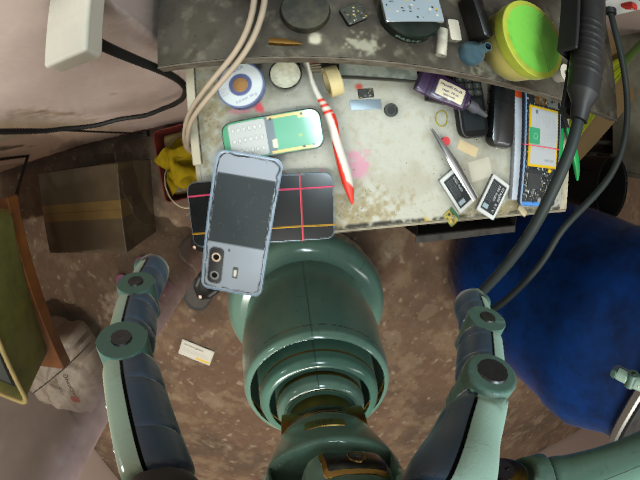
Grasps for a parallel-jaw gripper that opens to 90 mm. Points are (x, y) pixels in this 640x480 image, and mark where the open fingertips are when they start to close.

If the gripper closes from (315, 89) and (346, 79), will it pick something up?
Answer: Yes

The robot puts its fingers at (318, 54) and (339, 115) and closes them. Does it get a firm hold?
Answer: Yes

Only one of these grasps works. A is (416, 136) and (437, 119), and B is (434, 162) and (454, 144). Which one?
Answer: B

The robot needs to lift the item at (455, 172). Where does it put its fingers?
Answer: [[431, 194], [466, 157]]

